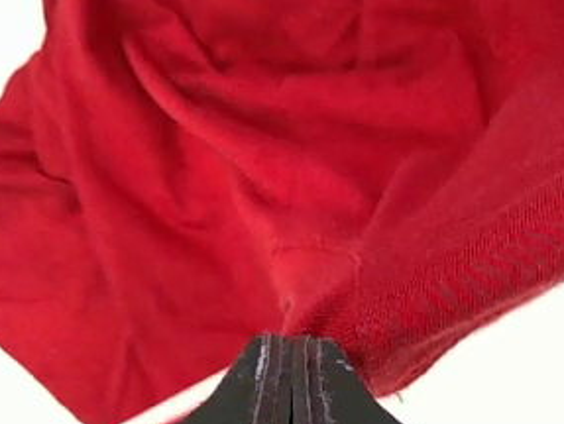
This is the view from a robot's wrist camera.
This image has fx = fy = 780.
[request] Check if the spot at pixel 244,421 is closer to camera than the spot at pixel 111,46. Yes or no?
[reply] yes
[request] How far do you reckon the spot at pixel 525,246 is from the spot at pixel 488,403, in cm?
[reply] approx 20 cm
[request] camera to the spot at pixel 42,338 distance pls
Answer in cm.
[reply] Estimated at 43 cm.
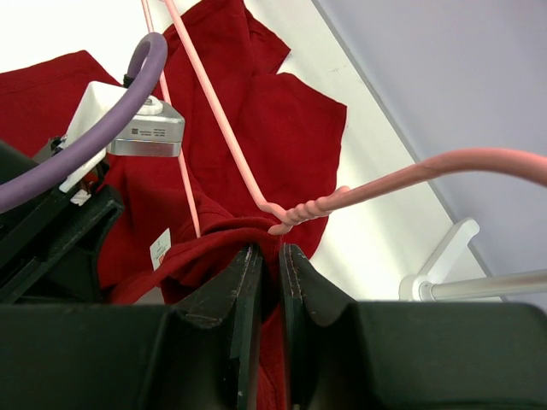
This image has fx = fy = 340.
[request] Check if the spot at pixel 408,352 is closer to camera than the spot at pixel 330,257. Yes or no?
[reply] yes
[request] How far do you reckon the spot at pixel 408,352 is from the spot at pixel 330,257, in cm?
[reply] approx 44 cm
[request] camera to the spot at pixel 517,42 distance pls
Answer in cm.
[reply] Estimated at 43 cm.
